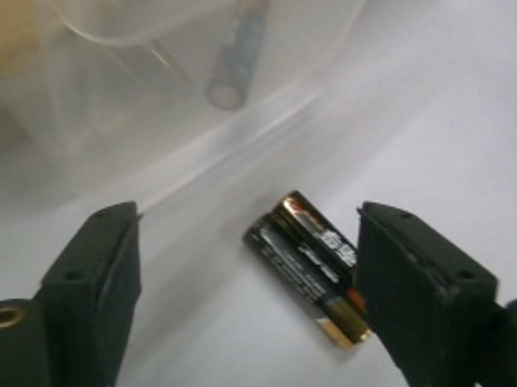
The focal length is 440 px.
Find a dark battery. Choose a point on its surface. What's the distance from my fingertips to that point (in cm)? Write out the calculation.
Where the fingertips would meet: pixel (243, 237), depth: about 11.4 cm
Dark battery: pixel (279, 247), depth: about 14.2 cm
Ahead = object depth - fingertip depth = 14.2 - 11.4 = 2.8 cm
Right of the fingertips: about 1.4 cm
Down from the fingertips: about 0.5 cm
Total distance = sqrt(ahead^2 + right^2 + down^2) = sqrt(2.8^2 + 1.4^2 + 0.5^2) = 3.2 cm
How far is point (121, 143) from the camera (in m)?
0.13
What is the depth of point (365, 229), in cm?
9.7
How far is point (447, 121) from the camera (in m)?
0.20
